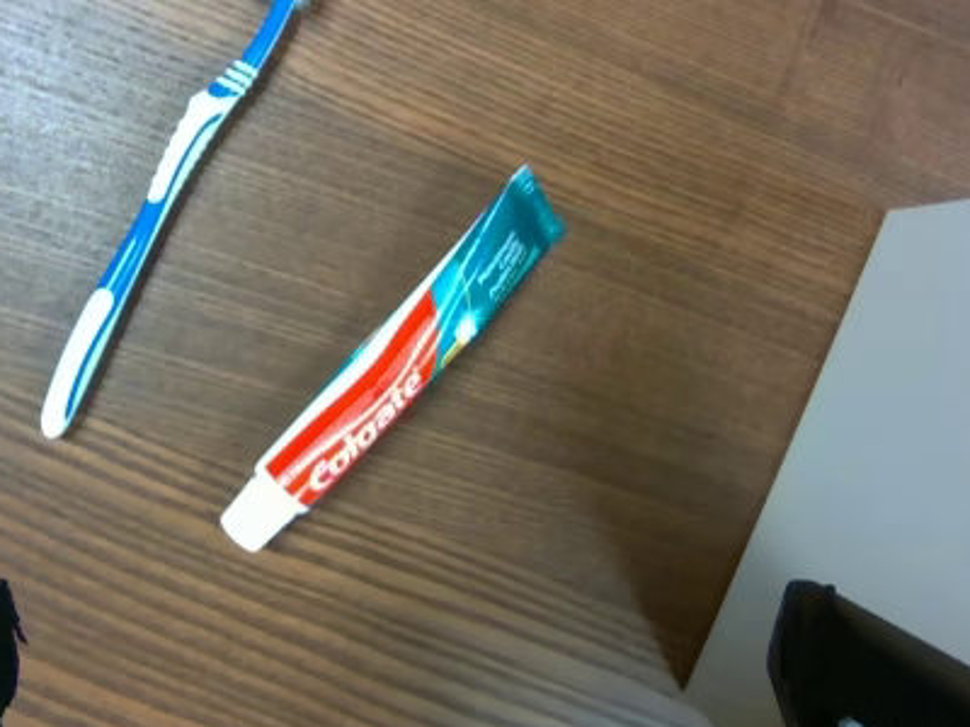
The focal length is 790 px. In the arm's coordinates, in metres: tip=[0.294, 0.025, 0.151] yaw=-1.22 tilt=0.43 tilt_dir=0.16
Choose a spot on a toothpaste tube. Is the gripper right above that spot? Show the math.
Toothpaste tube: at (401, 359)
Spot straight below the gripper: (354, 436)
Offset right in the image ≈ 0.014 m
Offset up in the image ≈ 0.023 m
Image right, in the arm's axes = (cos(yaw), sin(yaw)) = (cos(-1.22), sin(-1.22)) = (0.344, -0.939)
Image up, in the arm's axes = (-sin(yaw), cos(yaw)) = (0.939, 0.344)
Move = offset right × image right + offset up × image up = 0.014 × (0.344, -0.939) + 0.023 × (0.939, 0.344) = (0.026, -0.005) m
Goal = tip + move = (0.294, 0.025) + (0.026, -0.005) = (0.320, 0.020) m
Length of the move = √(0.026² + (-0.005)²) = 0.026 m
Lined up (within 0.02 m)? 0.026 ≥ 0.02, so no
